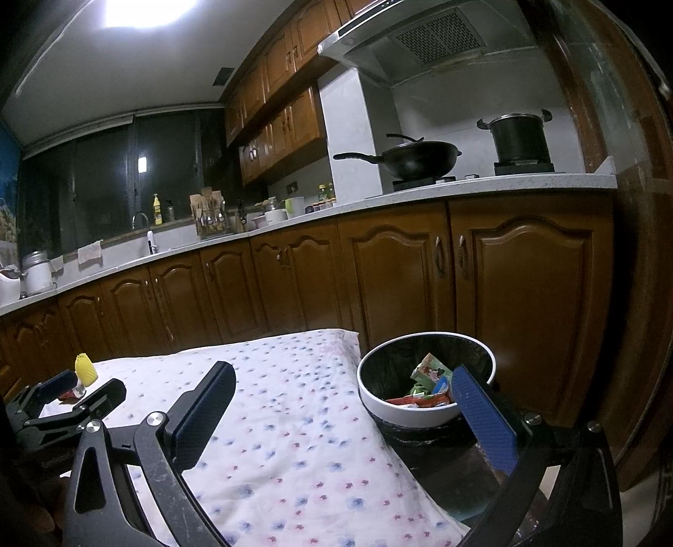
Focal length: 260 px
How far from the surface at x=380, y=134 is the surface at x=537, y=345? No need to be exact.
112 cm
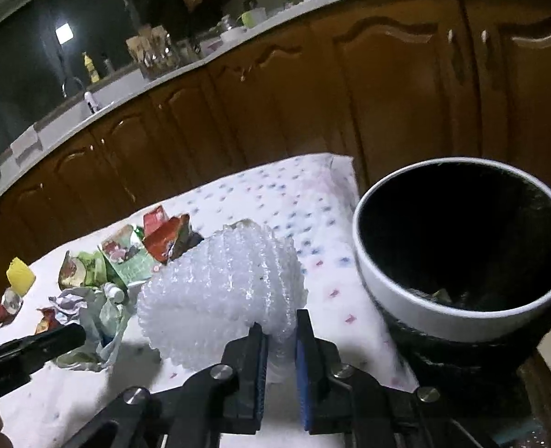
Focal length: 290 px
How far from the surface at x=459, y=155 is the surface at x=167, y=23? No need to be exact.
216 cm
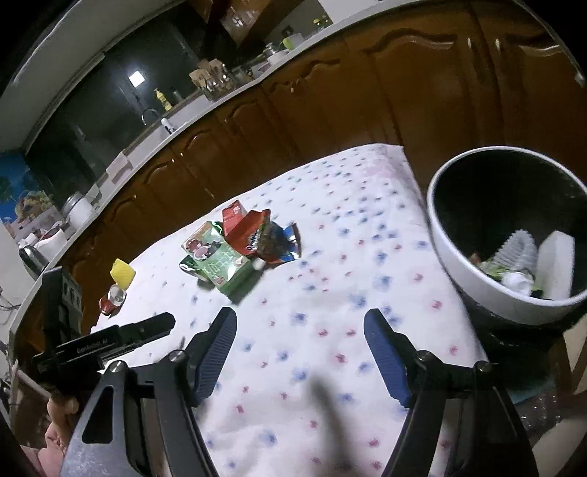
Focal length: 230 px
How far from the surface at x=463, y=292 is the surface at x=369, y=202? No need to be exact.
15 cm
